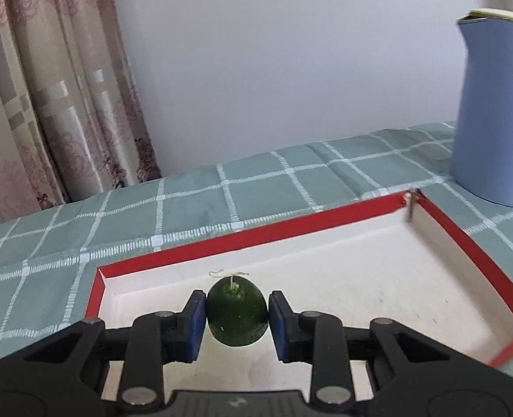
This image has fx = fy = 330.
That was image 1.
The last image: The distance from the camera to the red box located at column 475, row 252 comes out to 23.0 centimeters.
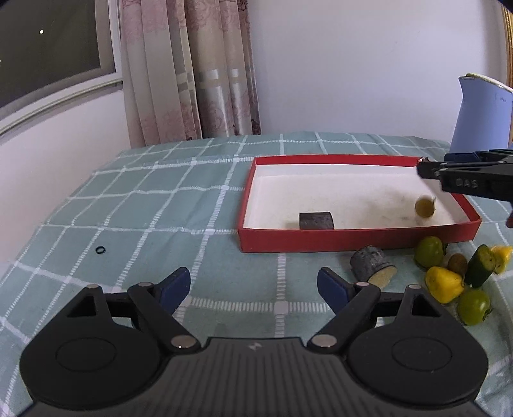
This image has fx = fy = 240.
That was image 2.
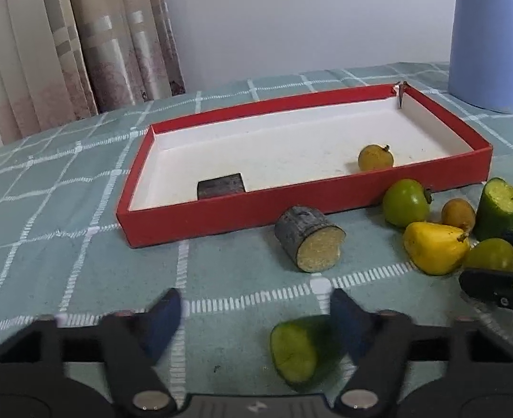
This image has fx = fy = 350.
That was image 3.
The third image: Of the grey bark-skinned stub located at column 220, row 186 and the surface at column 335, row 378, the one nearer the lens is the surface at column 335, row 378.
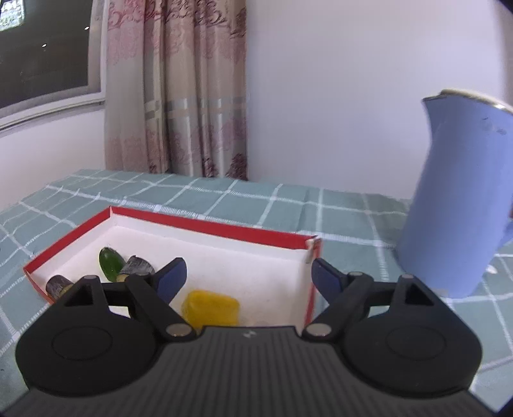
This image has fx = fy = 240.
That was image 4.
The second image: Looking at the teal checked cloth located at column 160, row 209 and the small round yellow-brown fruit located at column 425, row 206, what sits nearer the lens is the small round yellow-brown fruit.
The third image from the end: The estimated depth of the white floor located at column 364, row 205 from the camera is 30.9 centimeters.
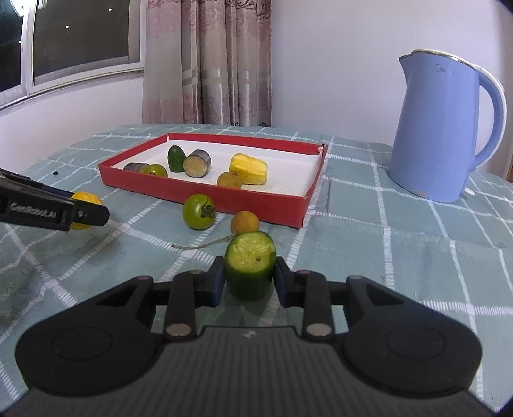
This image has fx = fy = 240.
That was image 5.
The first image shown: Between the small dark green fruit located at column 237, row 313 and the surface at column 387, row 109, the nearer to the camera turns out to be the small dark green fruit located at column 237, row 313.
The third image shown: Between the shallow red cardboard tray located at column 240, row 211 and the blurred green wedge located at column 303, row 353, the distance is 13.6 centimeters.
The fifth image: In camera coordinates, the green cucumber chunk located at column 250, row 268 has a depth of 12.4 centimeters.
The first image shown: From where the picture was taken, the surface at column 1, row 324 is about 25.7 centimeters away.
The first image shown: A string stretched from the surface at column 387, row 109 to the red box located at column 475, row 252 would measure 99.9 centimeters.
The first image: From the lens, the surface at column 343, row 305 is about 24.7 centimeters away.
